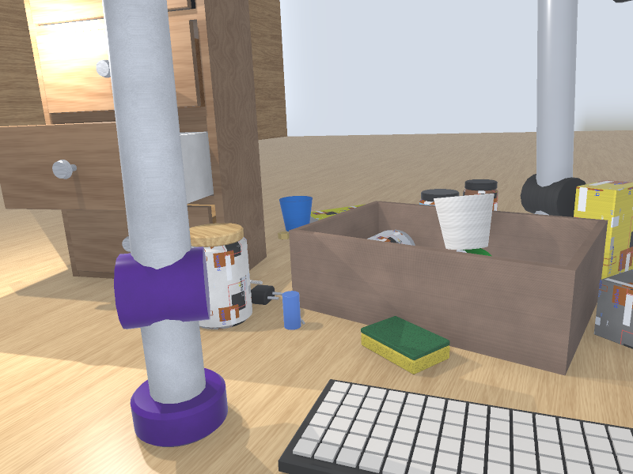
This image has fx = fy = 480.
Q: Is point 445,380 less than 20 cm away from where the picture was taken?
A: No.
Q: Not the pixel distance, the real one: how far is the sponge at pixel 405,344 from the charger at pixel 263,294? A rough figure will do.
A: About 26 cm.
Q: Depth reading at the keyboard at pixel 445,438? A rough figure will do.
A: About 41 cm.
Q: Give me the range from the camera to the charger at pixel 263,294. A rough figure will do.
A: About 75 cm.
